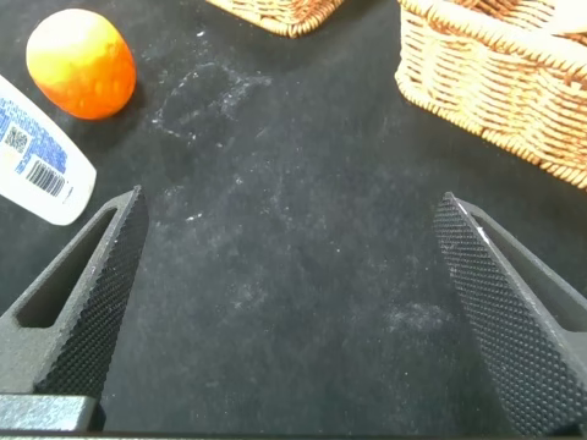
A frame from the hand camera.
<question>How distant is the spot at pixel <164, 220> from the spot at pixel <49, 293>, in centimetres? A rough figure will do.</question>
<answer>Straight line: 17 centimetres.</answer>
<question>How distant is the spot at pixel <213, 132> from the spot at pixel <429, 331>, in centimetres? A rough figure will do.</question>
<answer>Straight line: 19 centimetres.</answer>
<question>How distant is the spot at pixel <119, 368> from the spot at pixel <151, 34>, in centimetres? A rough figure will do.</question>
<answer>Straight line: 29 centimetres.</answer>
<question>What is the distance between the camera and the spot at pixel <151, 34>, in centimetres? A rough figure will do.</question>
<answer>That's 35 centimetres.</answer>
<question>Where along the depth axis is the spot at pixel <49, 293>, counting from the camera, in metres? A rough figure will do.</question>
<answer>The depth is 0.08 metres.</answer>
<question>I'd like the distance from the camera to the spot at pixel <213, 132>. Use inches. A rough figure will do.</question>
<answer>Estimated at 11 inches.</answer>
